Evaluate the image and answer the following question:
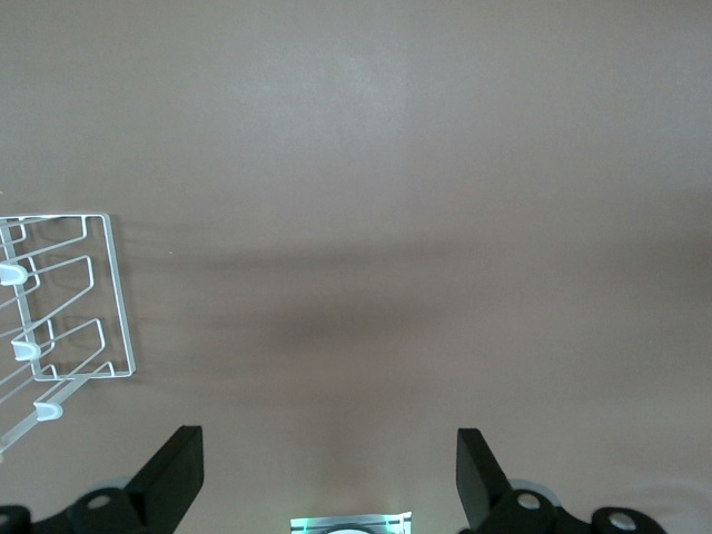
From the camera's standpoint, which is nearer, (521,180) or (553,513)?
(553,513)

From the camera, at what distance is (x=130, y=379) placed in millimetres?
623

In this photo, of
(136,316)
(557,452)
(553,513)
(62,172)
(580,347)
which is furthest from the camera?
(557,452)

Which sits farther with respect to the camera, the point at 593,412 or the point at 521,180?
the point at 593,412

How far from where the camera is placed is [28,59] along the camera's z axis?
50.8cm

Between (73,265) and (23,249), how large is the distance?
0.064 meters

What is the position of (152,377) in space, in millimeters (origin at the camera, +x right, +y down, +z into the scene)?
(-300, 154, 624)

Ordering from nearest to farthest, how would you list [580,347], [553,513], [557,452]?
[553,513], [580,347], [557,452]

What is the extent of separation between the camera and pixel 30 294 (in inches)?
22.77

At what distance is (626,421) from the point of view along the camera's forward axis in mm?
683

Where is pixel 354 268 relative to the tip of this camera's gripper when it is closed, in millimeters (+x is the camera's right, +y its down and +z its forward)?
(3, -67, 431)

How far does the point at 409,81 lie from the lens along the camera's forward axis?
1.754 ft

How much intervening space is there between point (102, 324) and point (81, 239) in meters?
0.120

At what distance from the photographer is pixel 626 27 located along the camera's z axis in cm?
53.0

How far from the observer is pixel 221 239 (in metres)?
0.576

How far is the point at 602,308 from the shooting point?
62.9 centimetres

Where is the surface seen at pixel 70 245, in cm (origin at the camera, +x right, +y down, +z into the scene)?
(-38.2, -3.5, 56.6)

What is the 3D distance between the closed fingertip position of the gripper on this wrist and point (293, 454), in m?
0.560

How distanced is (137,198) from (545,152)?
0.537 meters

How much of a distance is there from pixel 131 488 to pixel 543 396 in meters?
0.663

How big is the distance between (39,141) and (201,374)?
1.202ft

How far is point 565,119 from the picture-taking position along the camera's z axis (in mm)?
556

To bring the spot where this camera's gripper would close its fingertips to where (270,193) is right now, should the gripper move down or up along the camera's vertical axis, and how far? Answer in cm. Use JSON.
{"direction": "up", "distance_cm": 16.5}

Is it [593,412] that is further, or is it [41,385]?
[593,412]

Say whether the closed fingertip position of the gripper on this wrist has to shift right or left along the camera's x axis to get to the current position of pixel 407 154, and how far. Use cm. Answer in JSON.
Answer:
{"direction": "right", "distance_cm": 7.3}

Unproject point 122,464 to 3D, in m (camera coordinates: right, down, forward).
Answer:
(-0.365, 0.297, 0.659)

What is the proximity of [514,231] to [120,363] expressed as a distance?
1.923 feet
